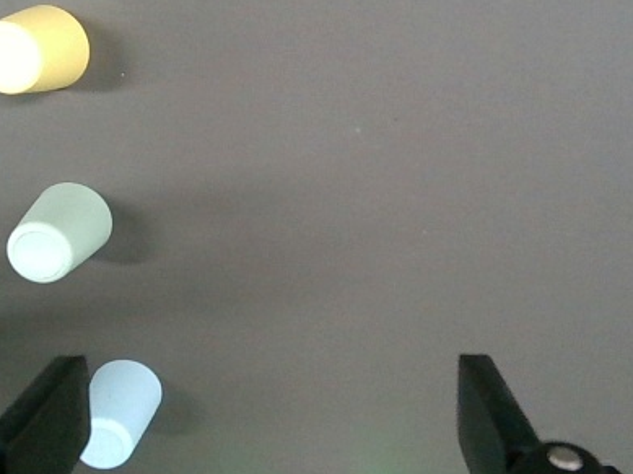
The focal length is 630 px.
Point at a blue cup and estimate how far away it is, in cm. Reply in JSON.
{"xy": [121, 416], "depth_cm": 59.0}
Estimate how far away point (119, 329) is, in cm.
64.8
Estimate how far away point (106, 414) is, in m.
0.58
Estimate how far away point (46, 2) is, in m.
0.56
